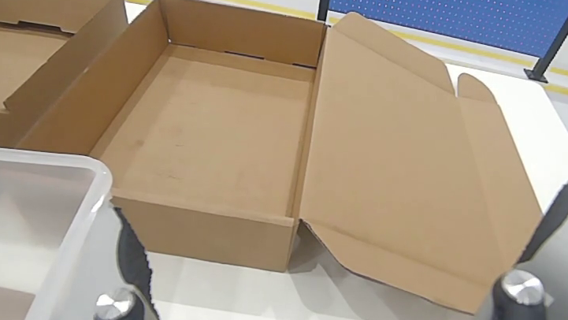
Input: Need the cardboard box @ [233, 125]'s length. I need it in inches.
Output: That's around 19.0 in.
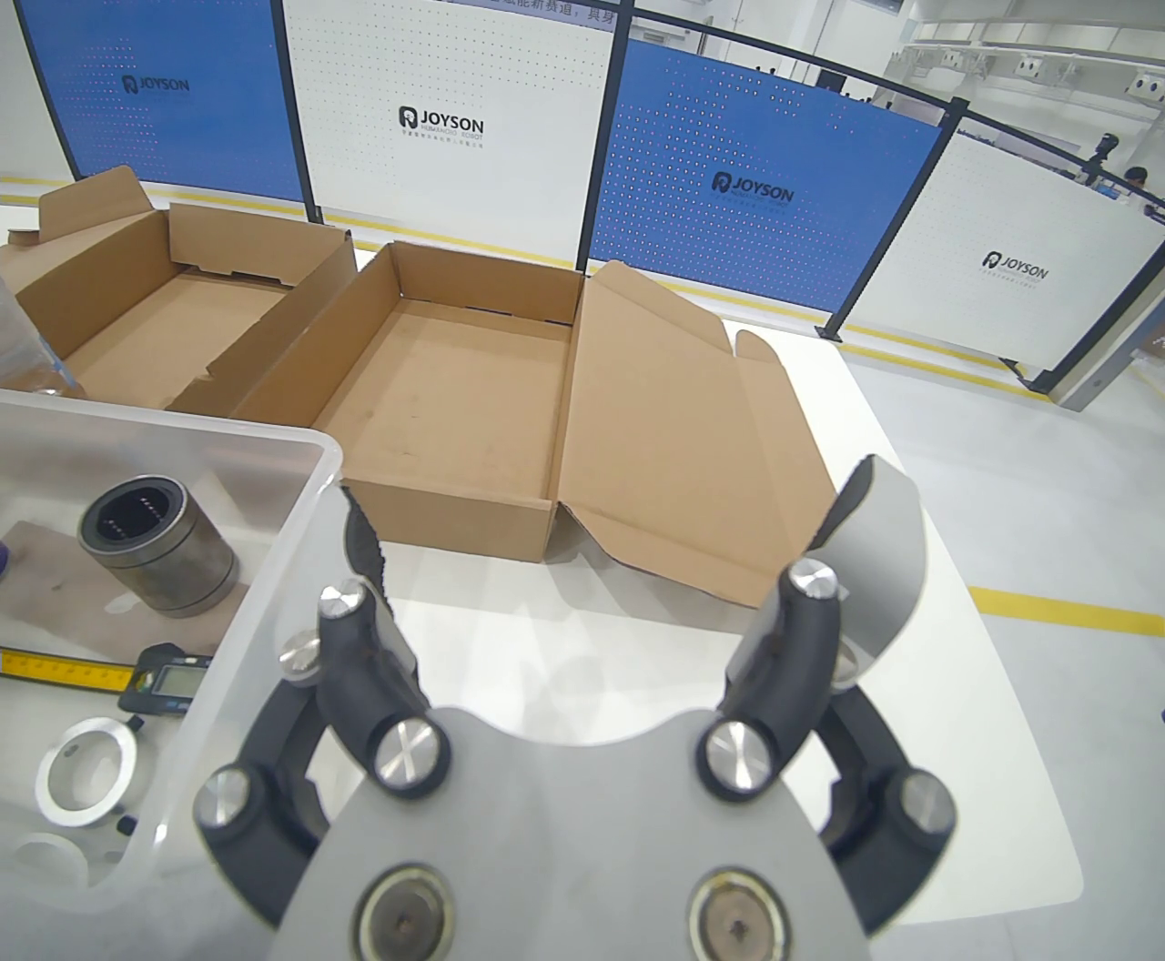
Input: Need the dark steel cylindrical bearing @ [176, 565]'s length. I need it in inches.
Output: That's around 3.3 in.
